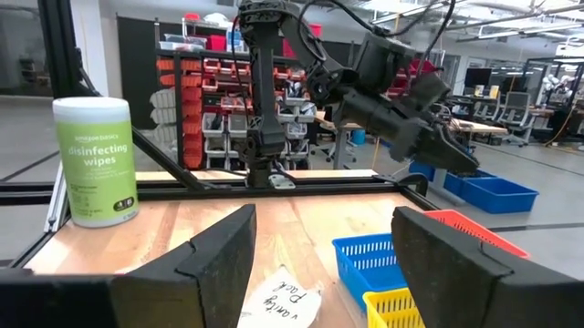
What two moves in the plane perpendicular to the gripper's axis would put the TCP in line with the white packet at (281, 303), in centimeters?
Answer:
Left: 2.4 centimeters; down: 21.0 centimeters
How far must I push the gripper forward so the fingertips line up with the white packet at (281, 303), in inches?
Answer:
6.4 inches
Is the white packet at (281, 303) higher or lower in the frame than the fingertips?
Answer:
Lower
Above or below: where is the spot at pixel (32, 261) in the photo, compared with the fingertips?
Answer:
Below
